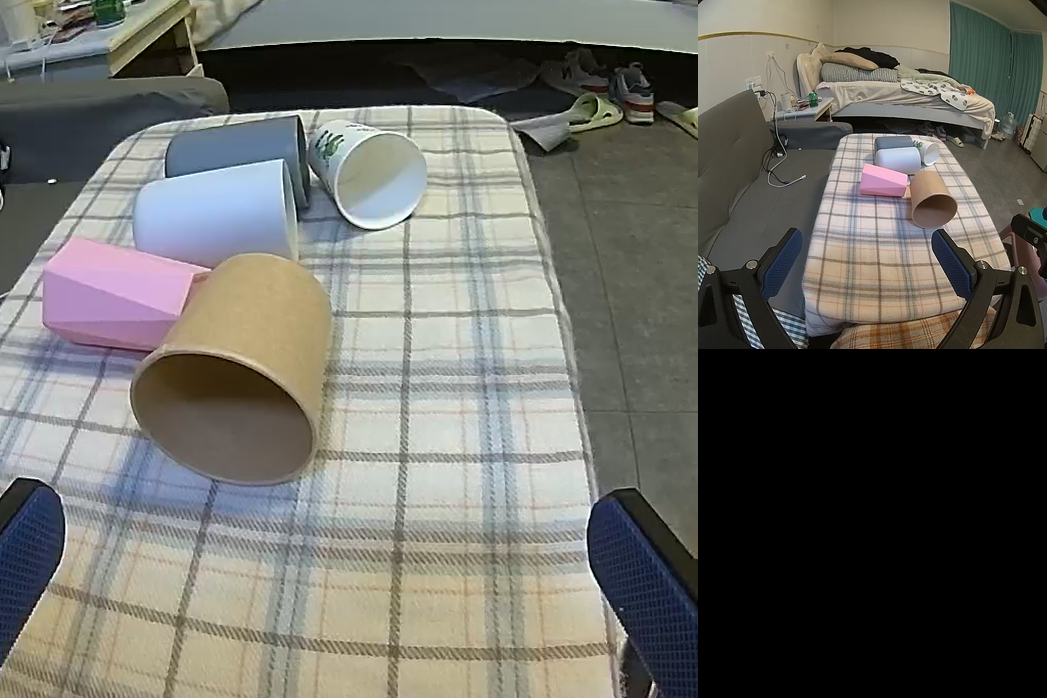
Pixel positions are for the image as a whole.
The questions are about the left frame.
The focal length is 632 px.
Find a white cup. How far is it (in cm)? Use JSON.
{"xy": [218, 222], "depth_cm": 38.6}
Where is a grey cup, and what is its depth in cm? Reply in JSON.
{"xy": [233, 146], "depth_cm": 44.0}
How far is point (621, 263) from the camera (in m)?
1.151
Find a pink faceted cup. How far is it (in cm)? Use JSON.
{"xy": [116, 300], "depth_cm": 34.7}
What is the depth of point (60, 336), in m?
0.386
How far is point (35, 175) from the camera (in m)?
1.021
